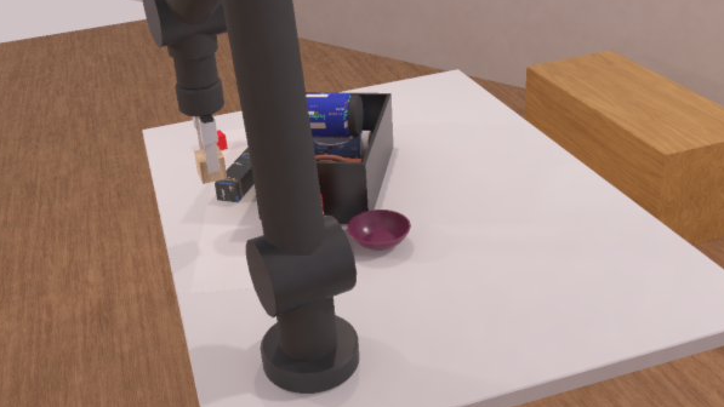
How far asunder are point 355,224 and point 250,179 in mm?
275

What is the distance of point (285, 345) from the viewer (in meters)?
1.019

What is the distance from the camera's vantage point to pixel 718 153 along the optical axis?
8.595 feet

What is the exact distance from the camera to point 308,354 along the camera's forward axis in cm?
101.1

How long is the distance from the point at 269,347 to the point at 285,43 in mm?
423

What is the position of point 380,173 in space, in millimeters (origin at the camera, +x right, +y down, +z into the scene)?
(33, -55, 1445)

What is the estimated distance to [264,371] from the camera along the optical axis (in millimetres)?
1039

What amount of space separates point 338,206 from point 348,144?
0.669 ft

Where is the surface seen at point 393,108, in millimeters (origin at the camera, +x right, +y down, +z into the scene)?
(71, -217, 1770)

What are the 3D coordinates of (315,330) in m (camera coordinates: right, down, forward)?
(-0.059, 0.161, 0.995)

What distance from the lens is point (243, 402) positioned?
1006mm

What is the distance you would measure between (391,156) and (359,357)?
1.949 ft

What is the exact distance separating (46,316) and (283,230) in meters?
2.001

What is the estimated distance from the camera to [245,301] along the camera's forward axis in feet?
3.897

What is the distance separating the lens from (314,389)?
1.006 metres

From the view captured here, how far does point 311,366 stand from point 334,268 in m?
0.146

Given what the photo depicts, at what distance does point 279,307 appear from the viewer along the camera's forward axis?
3.078 ft

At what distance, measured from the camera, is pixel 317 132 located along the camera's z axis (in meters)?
1.434
